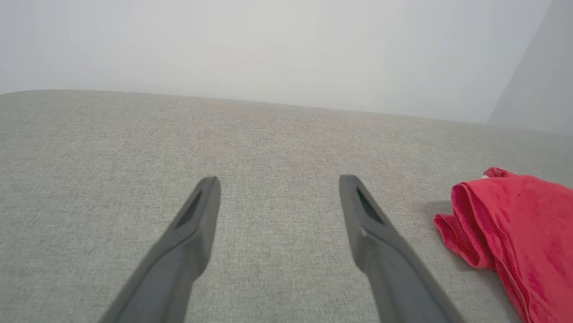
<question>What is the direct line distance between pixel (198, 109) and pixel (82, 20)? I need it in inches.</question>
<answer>12.4 inches</answer>
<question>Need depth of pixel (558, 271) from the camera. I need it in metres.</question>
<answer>0.215 metres</answer>
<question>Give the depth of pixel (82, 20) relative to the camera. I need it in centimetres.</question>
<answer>49.6 centimetres</answer>
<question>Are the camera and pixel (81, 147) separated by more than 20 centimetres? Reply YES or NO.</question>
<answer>YES</answer>
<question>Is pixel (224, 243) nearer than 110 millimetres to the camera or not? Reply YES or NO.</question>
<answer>NO</answer>
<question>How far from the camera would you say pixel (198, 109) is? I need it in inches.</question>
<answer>15.8 inches</answer>
